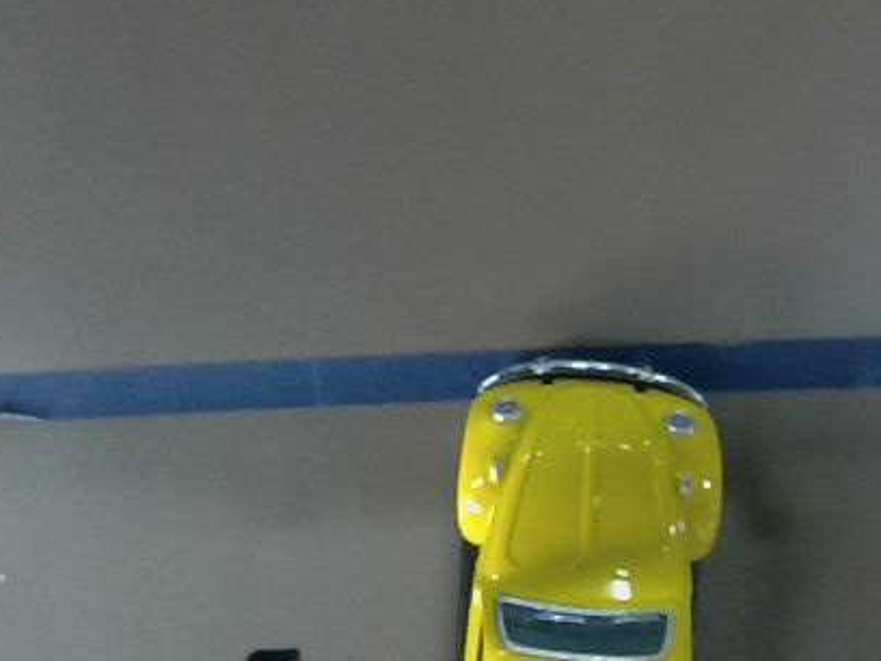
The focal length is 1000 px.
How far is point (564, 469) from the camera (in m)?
0.165
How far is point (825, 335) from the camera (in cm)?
19.2
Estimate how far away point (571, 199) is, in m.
0.190
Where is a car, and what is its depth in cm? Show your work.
Location: (592, 467)
Edges: (467, 594), (691, 603)
Apparent size = √((691 - 467)² + (603 - 594)²) = 224 px
Actual size ≈ 3.7 cm
Depth = focal length · actual size / apparent size = 1000 · 3.7 / 224 = 16.5 cm
